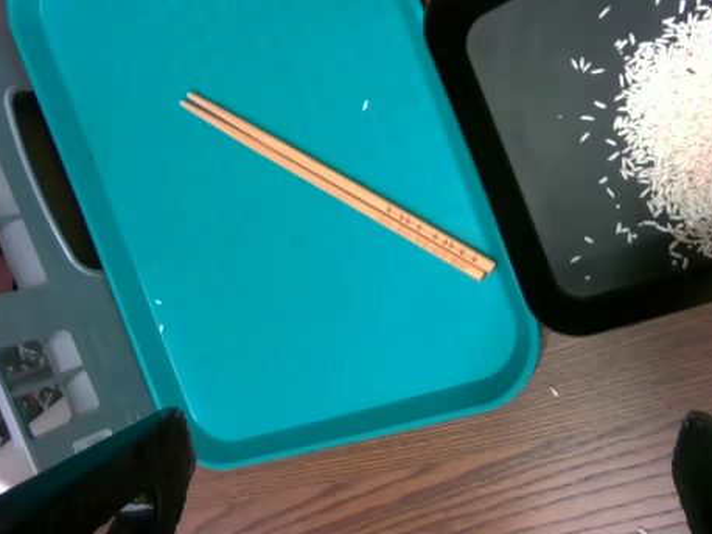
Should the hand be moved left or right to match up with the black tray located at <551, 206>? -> right
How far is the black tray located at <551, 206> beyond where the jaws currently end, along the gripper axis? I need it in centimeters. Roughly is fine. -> Roughly 19 centimeters ahead of the tips.
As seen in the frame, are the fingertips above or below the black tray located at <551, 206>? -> In the frame, the fingertips are below the black tray located at <551, 206>.
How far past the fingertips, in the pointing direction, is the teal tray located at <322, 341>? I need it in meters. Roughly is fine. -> Still 0.21 meters.
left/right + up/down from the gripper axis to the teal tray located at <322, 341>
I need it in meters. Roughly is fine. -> Shift 0.08 meters left and 0.13 meters down.
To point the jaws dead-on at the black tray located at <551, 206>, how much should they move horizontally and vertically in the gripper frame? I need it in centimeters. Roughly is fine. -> Go 6 centimeters right and 2 centimeters down.
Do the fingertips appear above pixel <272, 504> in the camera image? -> Yes.
